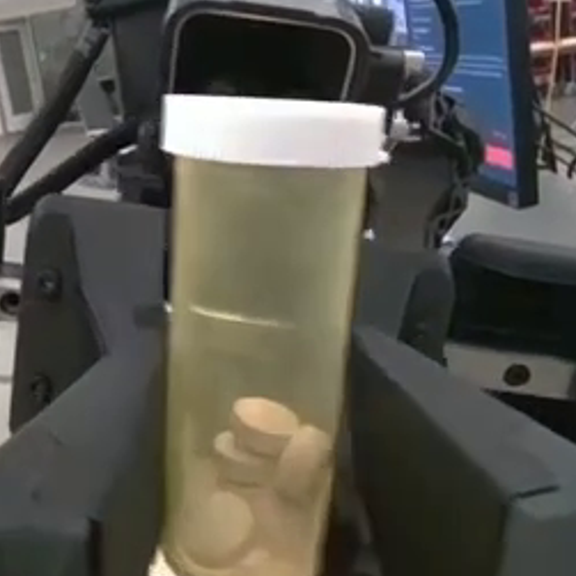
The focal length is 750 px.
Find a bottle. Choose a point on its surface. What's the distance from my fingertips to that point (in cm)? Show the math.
Where the fingertips would meet: at (253, 352), depth ≈ 10.9 cm
Bottle: at (265, 359), depth ≈ 9.2 cm
Ahead = object depth - fingertip depth = 9.2 - 10.9 = -1.7 cm
Right of the fingertips ≈ 0.0 cm
Down from the fingertips ≈ -0.2 cm
Distance = sqrt(ahead^2 + right^2 + down^2) = sqrt((-1.7)^2 + 0.0^2 + (-0.2)^2) = 1.7 cm
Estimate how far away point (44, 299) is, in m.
0.171
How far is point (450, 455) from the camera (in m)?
0.069
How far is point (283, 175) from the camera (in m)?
0.087
